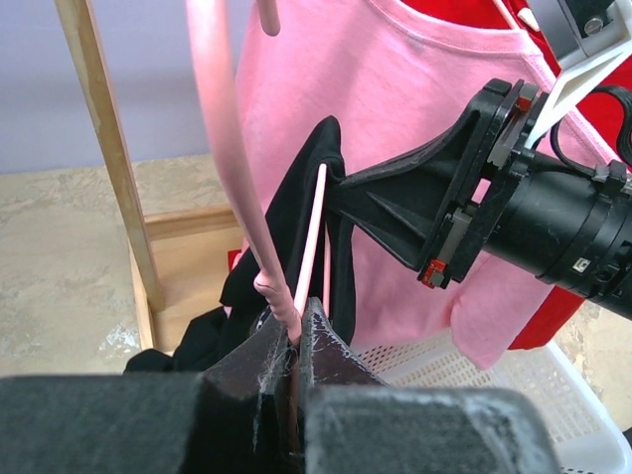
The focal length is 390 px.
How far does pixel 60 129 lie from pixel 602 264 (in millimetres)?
736

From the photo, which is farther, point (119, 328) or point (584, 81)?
point (119, 328)

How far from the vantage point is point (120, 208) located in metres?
0.369

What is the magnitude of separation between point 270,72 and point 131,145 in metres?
0.372

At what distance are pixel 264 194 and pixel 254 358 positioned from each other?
0.463 metres

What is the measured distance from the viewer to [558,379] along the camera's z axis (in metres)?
0.515

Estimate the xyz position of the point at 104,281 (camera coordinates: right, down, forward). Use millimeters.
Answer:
(-310, 66, 567)

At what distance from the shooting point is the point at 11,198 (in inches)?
24.52

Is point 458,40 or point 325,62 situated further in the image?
point 325,62

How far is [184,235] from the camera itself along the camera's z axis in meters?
0.630

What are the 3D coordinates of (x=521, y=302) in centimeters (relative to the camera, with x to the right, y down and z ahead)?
(19.2, 6.1, 35.6)

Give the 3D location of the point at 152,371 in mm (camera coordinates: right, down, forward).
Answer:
(-192, 158, 453)

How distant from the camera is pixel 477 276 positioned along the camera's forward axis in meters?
0.379

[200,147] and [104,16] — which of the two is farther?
[200,147]

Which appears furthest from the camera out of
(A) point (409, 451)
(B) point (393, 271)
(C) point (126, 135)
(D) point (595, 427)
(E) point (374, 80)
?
(C) point (126, 135)

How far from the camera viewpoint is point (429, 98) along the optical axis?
1.133 ft

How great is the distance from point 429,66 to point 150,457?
14.34 inches

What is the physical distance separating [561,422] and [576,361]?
165mm

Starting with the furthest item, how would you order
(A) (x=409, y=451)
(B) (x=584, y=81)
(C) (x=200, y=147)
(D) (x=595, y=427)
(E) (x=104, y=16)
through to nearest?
(C) (x=200, y=147) → (E) (x=104, y=16) → (D) (x=595, y=427) → (B) (x=584, y=81) → (A) (x=409, y=451)

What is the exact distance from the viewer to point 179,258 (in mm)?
606

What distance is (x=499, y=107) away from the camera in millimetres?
161

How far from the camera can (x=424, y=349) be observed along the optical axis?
56.8cm

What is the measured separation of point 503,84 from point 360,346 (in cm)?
35.8
